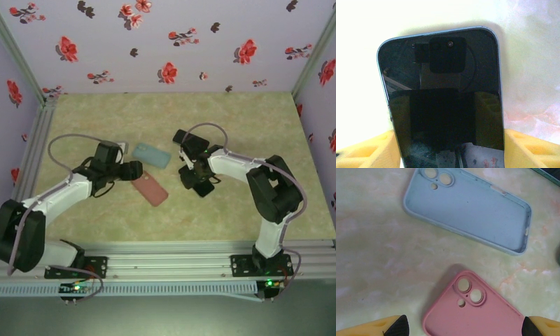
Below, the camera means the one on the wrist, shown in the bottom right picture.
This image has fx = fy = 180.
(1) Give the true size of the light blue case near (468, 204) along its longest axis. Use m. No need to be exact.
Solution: 0.15 m or so.
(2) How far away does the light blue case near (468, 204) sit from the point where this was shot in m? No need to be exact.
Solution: 0.21 m or so.
